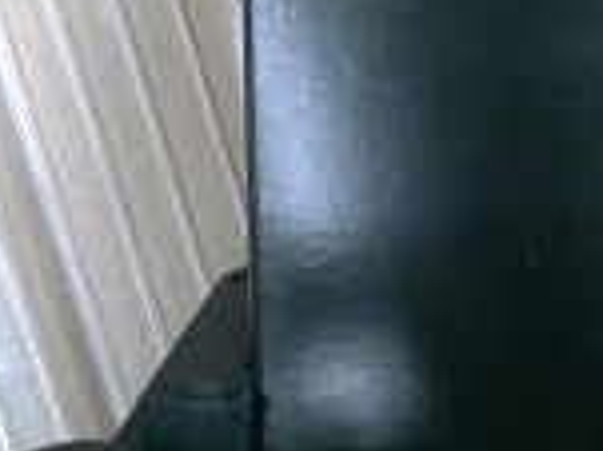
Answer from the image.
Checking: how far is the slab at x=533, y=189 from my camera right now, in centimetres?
It's about 7.3 cm away.
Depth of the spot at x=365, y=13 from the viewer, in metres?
Around 0.075 m.
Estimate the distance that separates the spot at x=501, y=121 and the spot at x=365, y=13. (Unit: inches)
About 0.6 in apart.
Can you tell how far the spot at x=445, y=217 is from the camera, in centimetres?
Estimated at 7.4 cm.
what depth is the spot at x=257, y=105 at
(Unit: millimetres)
The spot at x=257, y=105 sits about 77 mm away.
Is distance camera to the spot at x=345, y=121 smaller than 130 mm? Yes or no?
yes
